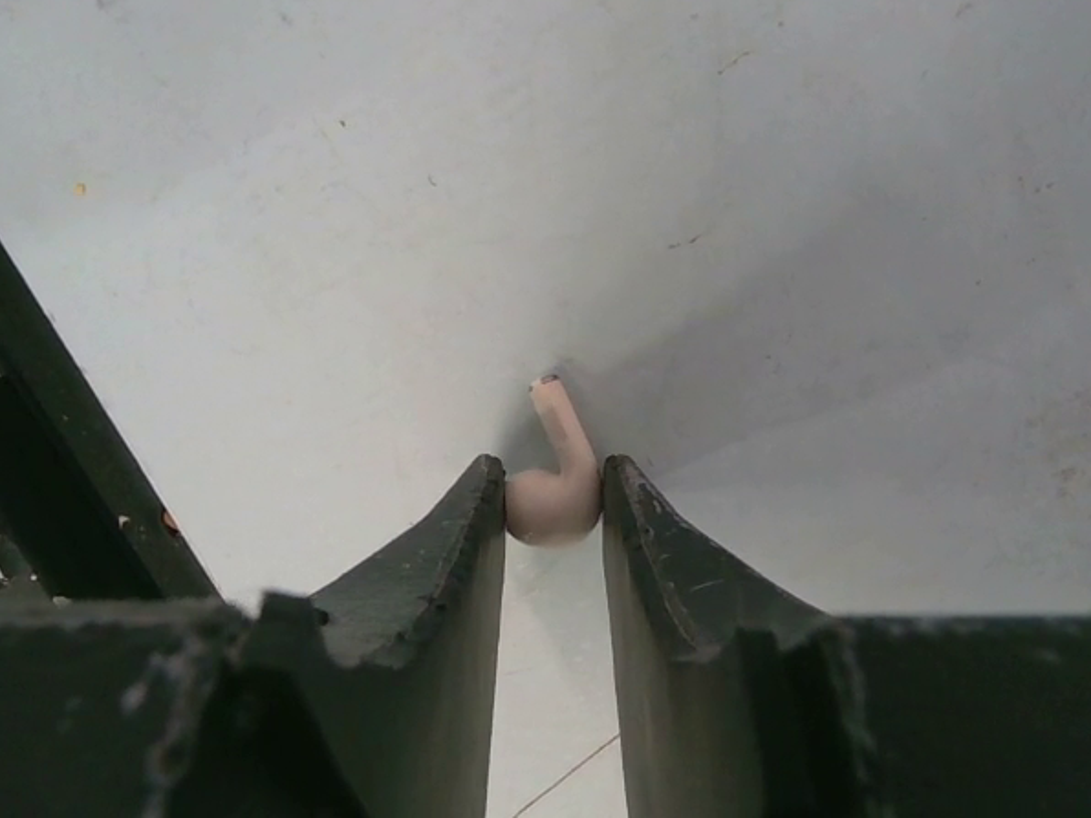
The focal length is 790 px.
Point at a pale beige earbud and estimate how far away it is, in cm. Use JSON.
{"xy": [551, 498], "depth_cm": 14.5}
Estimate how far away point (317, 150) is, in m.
0.144
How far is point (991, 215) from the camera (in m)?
0.133
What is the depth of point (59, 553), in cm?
17.7
